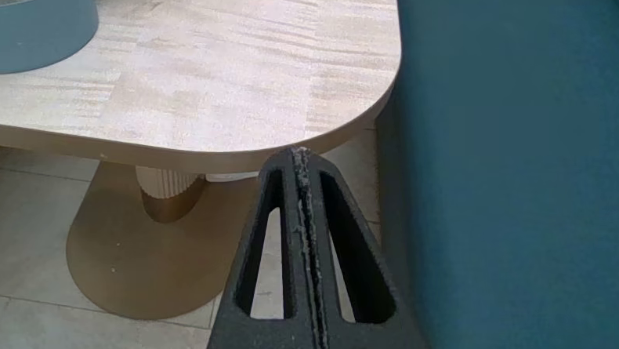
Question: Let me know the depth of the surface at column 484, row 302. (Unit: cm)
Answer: 56.9 cm

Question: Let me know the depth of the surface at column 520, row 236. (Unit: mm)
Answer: 631 mm

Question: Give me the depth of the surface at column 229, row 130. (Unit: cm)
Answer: 35.4 cm

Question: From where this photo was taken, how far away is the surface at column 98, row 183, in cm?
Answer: 105.5 cm

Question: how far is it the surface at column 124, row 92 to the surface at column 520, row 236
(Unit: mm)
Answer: 488 mm

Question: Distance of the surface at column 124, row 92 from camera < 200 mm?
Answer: no

